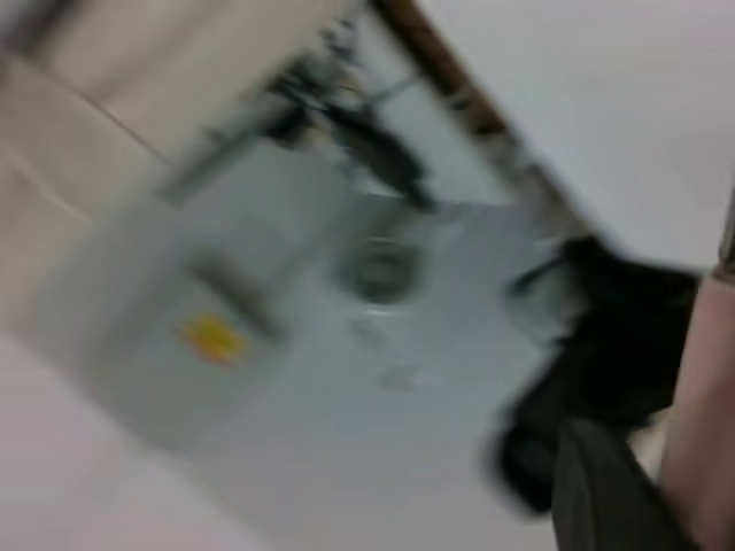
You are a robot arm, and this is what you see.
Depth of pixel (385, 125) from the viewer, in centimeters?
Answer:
163.3
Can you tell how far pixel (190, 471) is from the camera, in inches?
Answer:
139.8
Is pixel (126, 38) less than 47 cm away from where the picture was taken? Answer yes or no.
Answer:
No
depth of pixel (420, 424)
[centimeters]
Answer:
346.1
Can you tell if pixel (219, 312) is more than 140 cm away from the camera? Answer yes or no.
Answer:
Yes
